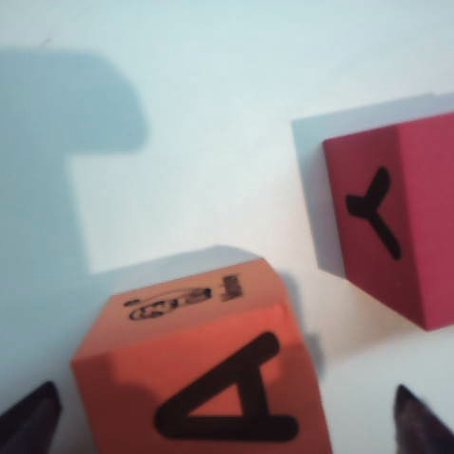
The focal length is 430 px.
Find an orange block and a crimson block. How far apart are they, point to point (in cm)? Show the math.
Orange block: pixel (194, 364), depth ≈ 9.3 cm
Crimson block: pixel (448, 199), depth ≈ 9.8 cm
Offset across the image ≈ 6.7 cm
Depth offset = 9.8 − 9.3 = 0.5 cm
Distance = √(offset across the image² + depth offset²) = √(6.7² + 0.5²) = 6.7 cm
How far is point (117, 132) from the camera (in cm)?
13.0
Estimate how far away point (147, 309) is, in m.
0.112
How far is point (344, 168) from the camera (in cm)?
12.8
